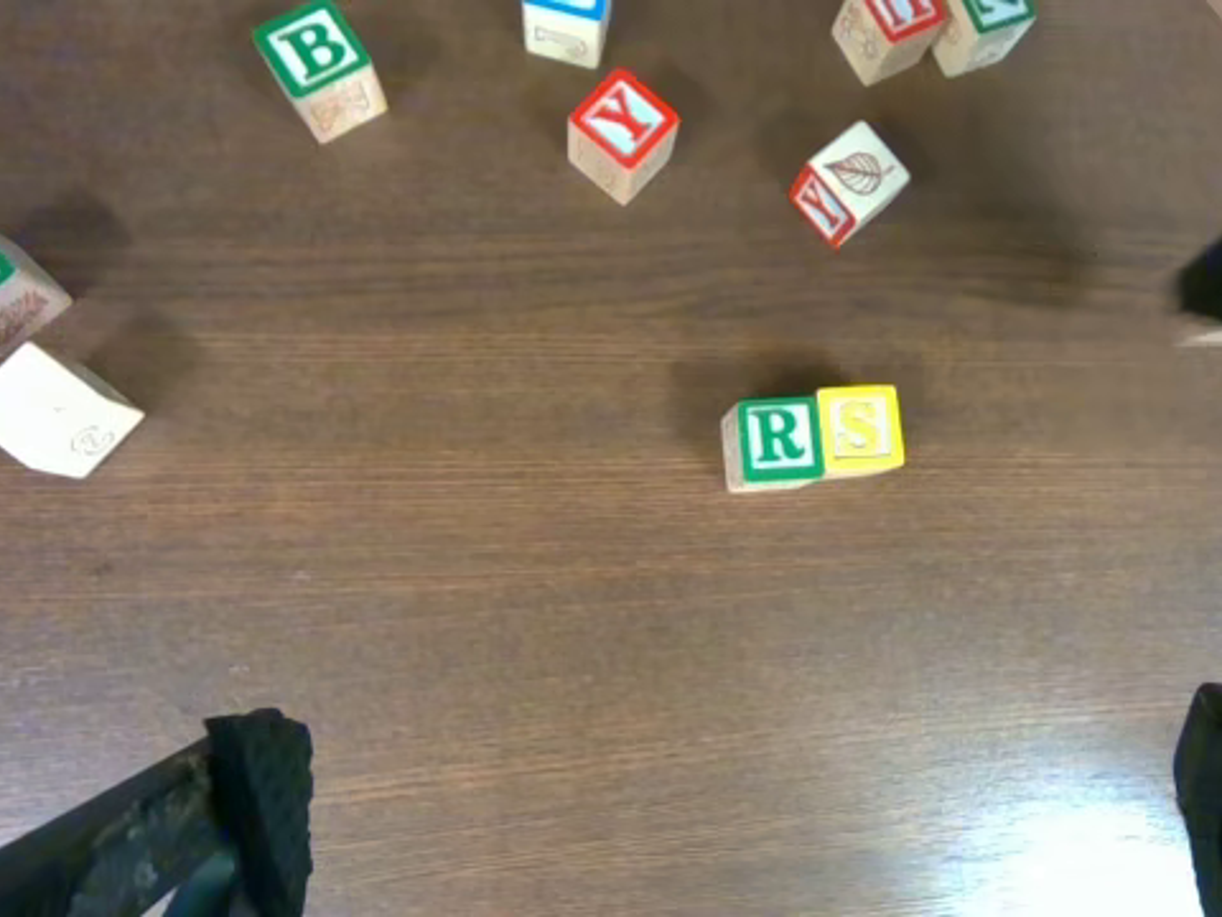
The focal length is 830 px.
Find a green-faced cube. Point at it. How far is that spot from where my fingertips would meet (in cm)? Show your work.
Where the fingertips would meet: pixel (710, 752), depth ≈ 9.5 cm
Green-faced cube: pixel (306, 42), depth ≈ 28.6 cm
Forward = object depth − fingertip depth = 28.6 − 9.5 = 19.1 cm
Right of the fingertips ≈ -14.3 cm
Down from the fingertips ≈ -18.0 cm
Distance = √(forward² + right² + down²) = √(19.1² + (-14.3)² + (-18.0)²) = 29.9 cm
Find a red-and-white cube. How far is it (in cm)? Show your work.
Pixel: (625, 123)
Edges: (586, 172), (658, 100)
Span in pixels = √((658 − 586)² + (172 − 100)²) = 102 px
Real span ≈ 3.8 cm
Depth = focal length × real span / span in pixels = 830 × 3.8 / 102 = 30.9 cm
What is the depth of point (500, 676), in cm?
29.8
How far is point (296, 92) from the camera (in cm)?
28.4
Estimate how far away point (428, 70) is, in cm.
32.4
